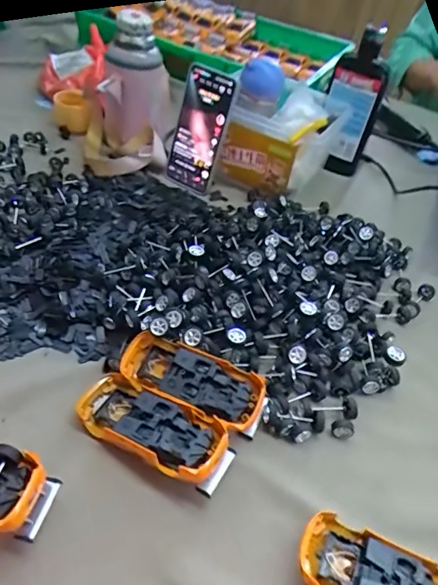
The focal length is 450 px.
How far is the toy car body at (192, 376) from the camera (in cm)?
41.3
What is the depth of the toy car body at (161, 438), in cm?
37.5
